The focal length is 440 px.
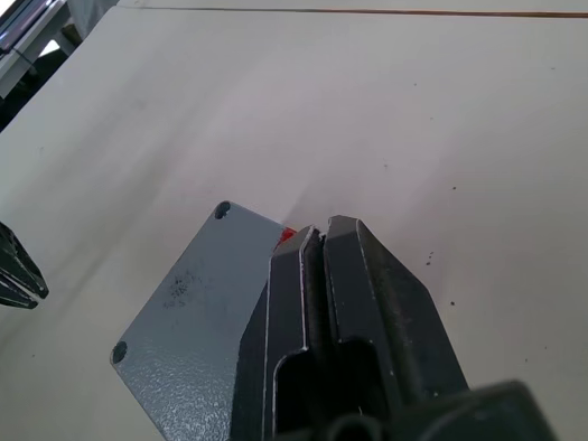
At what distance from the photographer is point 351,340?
6.3 centimetres

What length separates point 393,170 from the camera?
7.25 inches

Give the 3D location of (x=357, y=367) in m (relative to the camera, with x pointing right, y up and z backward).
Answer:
(0.009, -0.021, -0.064)

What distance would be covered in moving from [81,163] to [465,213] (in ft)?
0.982

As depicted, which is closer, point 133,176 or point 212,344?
point 212,344

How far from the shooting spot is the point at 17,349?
0.254 meters

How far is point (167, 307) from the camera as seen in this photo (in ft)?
0.464

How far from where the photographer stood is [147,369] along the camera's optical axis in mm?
131

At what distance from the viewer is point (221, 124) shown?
0.267 meters

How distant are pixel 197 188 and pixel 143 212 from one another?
43 millimetres

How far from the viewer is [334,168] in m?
0.196

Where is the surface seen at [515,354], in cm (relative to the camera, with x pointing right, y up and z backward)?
(6.4, -3.8, -12.6)

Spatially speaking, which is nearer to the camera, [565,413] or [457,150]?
[565,413]

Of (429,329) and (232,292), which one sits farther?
(232,292)

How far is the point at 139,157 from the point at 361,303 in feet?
0.890

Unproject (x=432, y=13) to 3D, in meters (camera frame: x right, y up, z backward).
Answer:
(0.078, 0.116, -0.247)

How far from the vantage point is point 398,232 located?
0.540 ft

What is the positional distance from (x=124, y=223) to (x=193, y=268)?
0.470 ft

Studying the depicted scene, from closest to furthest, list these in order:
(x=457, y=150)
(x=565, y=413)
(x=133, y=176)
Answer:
(x=565, y=413), (x=457, y=150), (x=133, y=176)

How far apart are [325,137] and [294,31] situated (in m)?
0.115

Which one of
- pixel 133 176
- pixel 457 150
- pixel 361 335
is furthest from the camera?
pixel 133 176

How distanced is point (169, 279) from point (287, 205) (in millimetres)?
67

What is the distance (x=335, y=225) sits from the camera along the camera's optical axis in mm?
96
